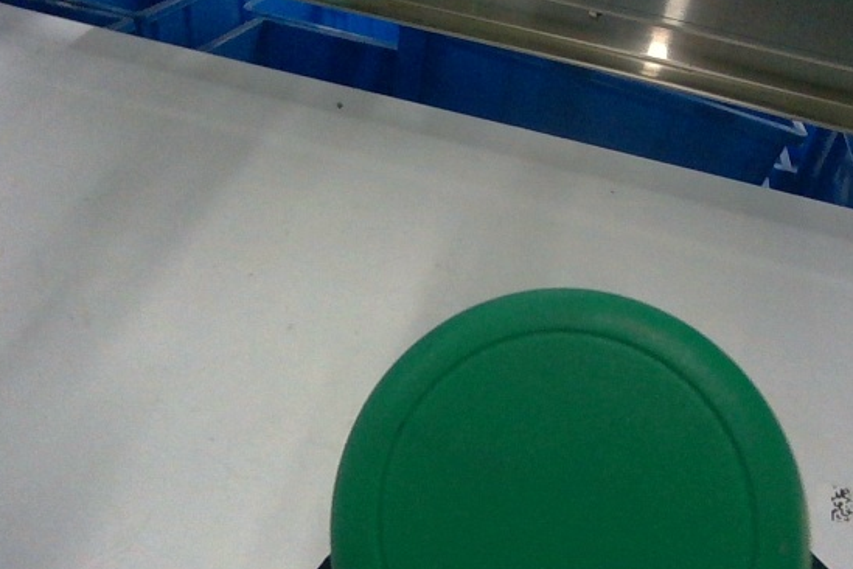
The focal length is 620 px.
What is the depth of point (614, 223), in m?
0.409
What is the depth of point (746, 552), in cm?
6.2
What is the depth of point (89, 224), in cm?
35.8
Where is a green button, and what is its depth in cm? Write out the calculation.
Pixel: (572, 488)
Opposite edges: (336, 478), (800, 478)
Span in the image = 800 - 336 = 464 px
Physical span ≈ 5.0 cm
Depth = focal length · physical span / span in the image = 620 · 5.0 / 464 = 6.7 cm
